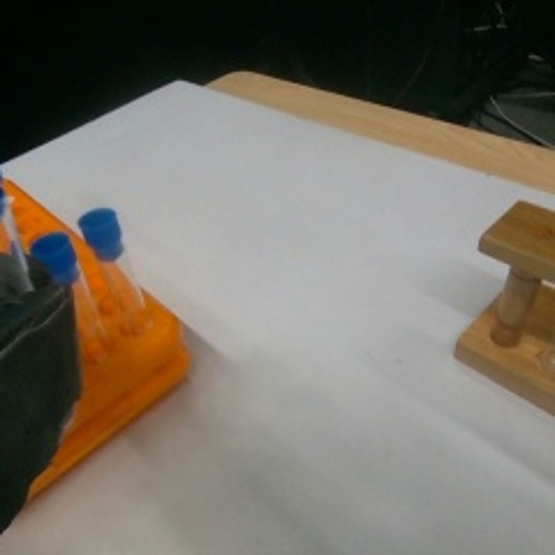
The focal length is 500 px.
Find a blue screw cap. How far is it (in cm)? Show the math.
Position in the image: (52, 248)
Edge pixels: (43, 237), (77, 278)
Size in the image = √((77 − 43)² + (278 − 237)²) = 53 px
True size ≈ 2.1 cm
Distance from the camera = focal length × true size / size in the image = 500 × 2.1 / 53 = 19.8 cm
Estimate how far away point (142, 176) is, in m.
0.46
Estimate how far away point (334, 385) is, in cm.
27.1
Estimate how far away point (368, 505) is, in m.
0.22
